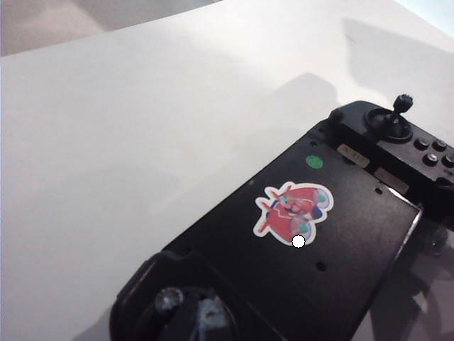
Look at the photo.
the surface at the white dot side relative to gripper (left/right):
Right
